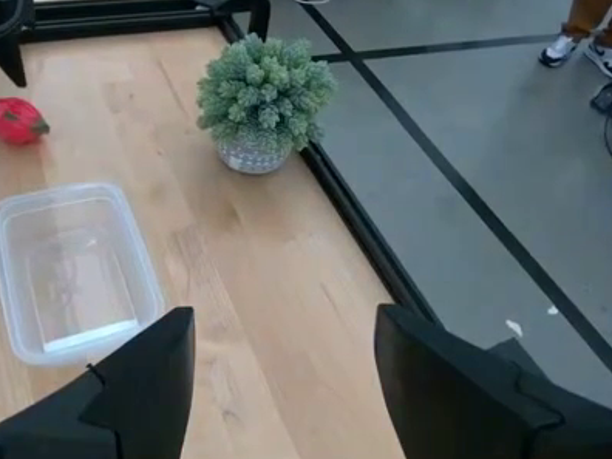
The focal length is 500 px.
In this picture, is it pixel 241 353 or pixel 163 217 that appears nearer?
pixel 241 353

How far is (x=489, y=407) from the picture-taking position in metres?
0.068

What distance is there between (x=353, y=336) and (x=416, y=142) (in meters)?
1.749

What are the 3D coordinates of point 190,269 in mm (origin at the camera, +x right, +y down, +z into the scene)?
(-115, 40, 486)

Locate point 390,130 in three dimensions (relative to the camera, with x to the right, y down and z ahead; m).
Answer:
(0.336, -0.406, 2.141)

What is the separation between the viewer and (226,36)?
0.763 metres

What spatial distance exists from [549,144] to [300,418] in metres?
2.246

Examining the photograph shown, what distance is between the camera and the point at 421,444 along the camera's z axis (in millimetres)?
87

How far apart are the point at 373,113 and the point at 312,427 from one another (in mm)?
1917

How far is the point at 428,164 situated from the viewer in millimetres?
2054

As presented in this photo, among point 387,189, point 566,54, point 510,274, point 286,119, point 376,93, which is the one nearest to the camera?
point 286,119

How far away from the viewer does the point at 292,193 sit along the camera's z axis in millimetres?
583

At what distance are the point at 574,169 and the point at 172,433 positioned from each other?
8.082 feet

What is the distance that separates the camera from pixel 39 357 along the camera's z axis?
36.2 centimetres

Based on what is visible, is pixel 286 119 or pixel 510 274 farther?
pixel 510 274

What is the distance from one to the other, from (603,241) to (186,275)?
1.925 metres

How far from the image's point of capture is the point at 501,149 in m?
2.232

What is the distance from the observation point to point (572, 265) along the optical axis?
186.6 centimetres

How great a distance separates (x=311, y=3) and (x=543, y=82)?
4.066 feet

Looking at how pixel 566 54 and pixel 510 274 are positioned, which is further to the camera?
pixel 566 54

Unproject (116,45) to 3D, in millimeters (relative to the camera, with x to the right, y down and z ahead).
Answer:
(-272, -264, 693)

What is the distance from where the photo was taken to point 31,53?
2.104 ft

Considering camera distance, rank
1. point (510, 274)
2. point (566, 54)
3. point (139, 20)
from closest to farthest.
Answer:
point (139, 20) → point (510, 274) → point (566, 54)
